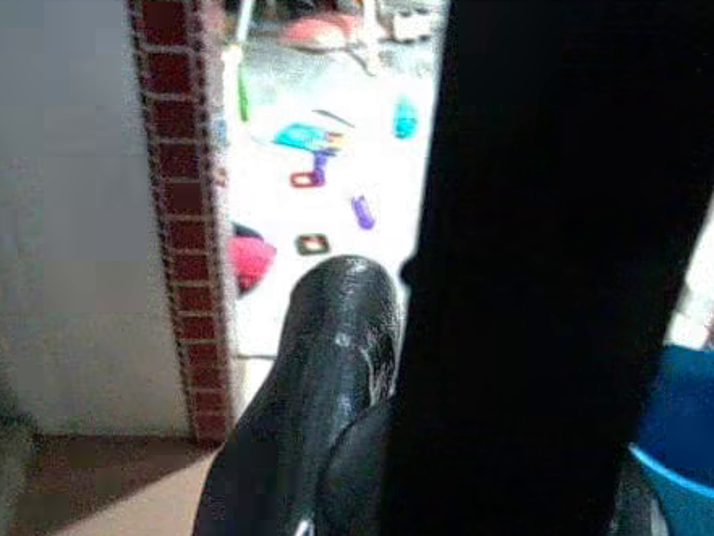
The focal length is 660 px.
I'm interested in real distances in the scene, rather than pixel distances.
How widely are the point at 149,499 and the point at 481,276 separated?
0.946 m

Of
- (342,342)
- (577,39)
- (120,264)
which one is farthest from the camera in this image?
(120,264)

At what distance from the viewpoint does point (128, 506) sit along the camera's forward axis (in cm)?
88.2

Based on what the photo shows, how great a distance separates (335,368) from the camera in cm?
7.4

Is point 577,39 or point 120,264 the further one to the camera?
point 120,264

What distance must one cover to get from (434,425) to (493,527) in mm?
11

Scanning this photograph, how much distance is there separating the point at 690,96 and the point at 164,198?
0.740 meters

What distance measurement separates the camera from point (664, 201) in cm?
4.6

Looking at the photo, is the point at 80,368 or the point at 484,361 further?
the point at 80,368

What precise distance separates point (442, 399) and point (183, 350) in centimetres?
86.5

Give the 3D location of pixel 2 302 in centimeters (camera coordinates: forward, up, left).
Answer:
(80.6, -4.2, 43.4)

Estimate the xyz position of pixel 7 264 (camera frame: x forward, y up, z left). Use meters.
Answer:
(0.775, 0.004, 0.411)

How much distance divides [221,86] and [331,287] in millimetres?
709

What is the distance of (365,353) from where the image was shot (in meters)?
0.079

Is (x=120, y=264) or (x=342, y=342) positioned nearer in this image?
(x=342, y=342)

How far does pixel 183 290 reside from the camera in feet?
2.695

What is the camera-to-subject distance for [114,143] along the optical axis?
699 millimetres

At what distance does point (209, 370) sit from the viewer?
90.7 cm

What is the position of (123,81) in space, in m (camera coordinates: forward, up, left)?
(0.659, 0.184, 0.231)

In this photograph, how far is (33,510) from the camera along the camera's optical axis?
87.1cm

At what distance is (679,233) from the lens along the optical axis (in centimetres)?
4.6

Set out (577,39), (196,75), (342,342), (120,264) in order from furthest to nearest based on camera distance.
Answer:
(120,264) → (196,75) → (342,342) → (577,39)

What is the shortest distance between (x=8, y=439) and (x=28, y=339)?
0.162 m
